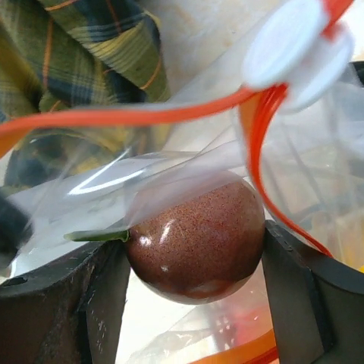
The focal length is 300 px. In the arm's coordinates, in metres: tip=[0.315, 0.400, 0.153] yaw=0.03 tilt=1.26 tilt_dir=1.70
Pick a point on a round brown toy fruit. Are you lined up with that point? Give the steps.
Round brown toy fruit: pixel (193, 227)
Spot straight below the gripper: (200, 224)
Error right in the picture ≈ 0.010 m, ignoring height (the point only appears left of the landing spot because of the viewpoint)
Error up in the picture ≈ -0.010 m
Picture right, in the arm's axes = (cos(yaw), sin(yaw)) = (cos(0.03), sin(0.03)) = (1.000, 0.030)
Picture up, in the arm's axes = (-sin(yaw), cos(yaw)) = (-0.030, 1.000)
Move = error right * picture right + error up * picture up = 0.010 * (1.000, 0.030) + (-0.010) * (-0.030, 1.000) = (0.010, -0.010) m
Goal = tip + move = (0.315, 0.400) + (0.010, -0.010) = (0.325, 0.390) m
Length of the move = sqrt(0.010^2 + (-0.010)^2) = 0.014 m
Lined up (within 0.02 m)? 0.014 < 0.02, so yes
